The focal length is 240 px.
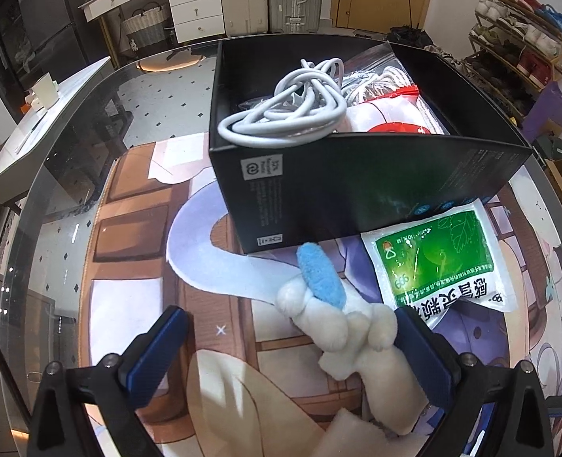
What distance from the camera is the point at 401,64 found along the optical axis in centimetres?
14.0

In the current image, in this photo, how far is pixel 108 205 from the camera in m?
0.15

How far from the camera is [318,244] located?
131mm

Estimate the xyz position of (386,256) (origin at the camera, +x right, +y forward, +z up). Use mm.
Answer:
(57, 122, -15)

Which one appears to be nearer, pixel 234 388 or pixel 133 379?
pixel 133 379

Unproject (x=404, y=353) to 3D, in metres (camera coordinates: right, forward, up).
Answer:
(0.052, 0.084, -0.053)

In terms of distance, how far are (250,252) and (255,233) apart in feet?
0.07

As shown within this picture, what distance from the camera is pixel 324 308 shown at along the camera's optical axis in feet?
0.27

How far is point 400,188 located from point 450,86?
131 millimetres

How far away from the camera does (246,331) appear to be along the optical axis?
110 mm

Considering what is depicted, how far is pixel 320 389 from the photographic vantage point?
96 millimetres

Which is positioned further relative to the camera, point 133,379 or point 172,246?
point 172,246

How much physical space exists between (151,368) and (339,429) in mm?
86

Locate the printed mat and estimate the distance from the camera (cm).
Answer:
(141,195), 15.1 cm

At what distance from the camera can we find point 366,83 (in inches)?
5.56

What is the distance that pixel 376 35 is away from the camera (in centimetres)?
149.2

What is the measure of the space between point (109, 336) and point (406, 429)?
162 mm

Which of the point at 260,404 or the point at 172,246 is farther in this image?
the point at 172,246
